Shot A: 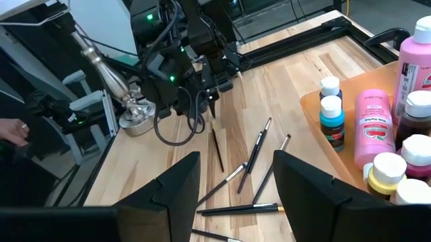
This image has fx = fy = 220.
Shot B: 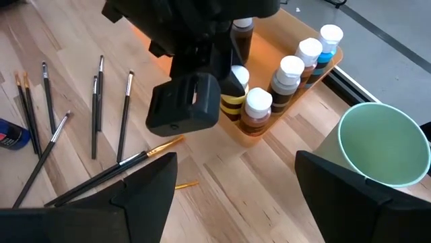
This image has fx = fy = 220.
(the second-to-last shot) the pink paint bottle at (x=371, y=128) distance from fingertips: 291 mm.
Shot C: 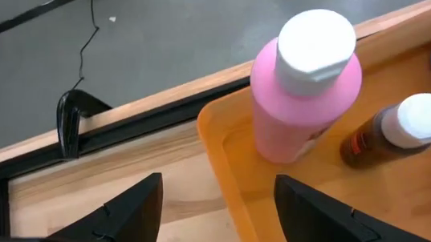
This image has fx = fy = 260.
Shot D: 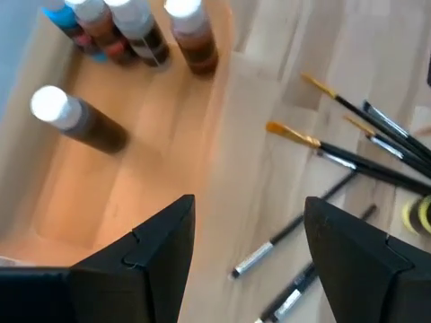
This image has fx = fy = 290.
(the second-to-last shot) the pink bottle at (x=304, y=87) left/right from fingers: Right 35 mm.
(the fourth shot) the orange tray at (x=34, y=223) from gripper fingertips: 285 mm.
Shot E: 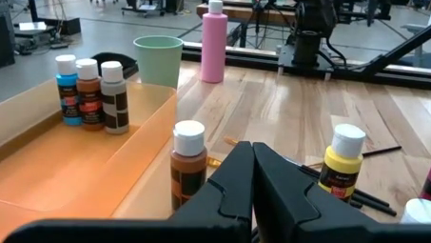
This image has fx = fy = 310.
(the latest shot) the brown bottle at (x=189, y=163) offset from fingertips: Left 39 mm, down 80 mm, forward 138 mm.
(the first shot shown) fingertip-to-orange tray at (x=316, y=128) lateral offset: Right 137 mm.
